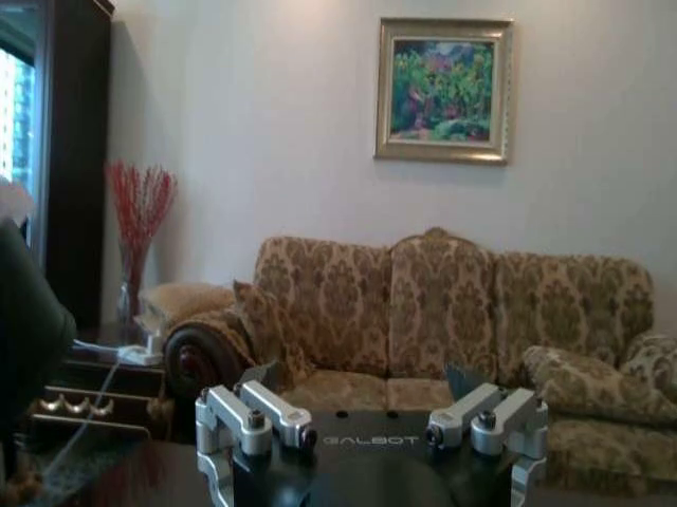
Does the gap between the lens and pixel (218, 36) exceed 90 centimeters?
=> yes
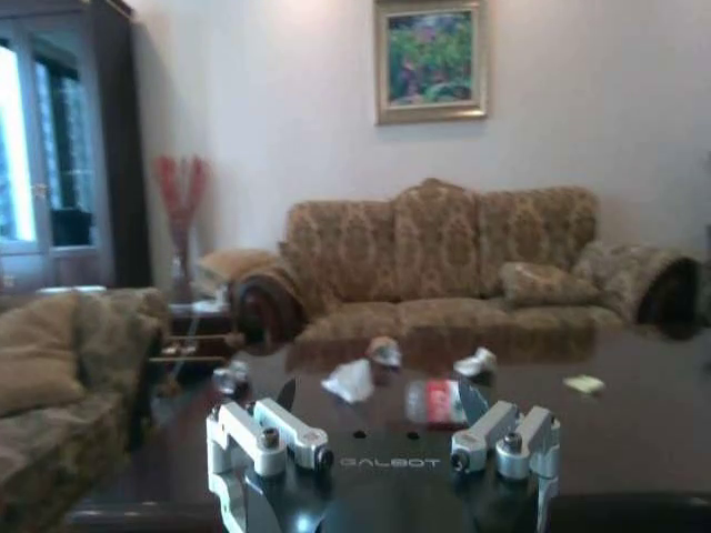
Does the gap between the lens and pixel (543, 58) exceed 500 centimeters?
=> no
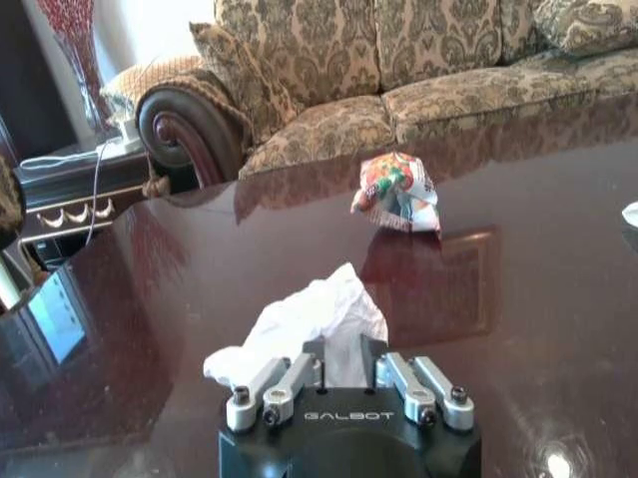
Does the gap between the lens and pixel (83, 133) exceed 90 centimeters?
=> yes
